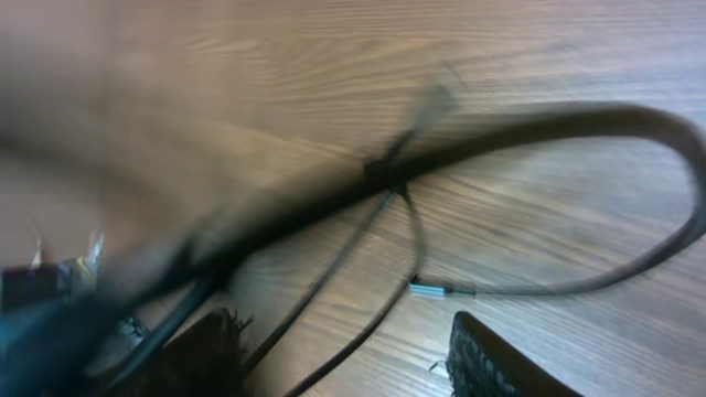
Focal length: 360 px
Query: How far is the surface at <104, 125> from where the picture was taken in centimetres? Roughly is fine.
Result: 78 cm.
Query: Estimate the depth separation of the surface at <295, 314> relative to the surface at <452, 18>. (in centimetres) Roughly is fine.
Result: 12 cm.
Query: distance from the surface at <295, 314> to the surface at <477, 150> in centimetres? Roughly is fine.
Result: 30 cm.
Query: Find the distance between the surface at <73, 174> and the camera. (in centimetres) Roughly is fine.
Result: 76 cm.
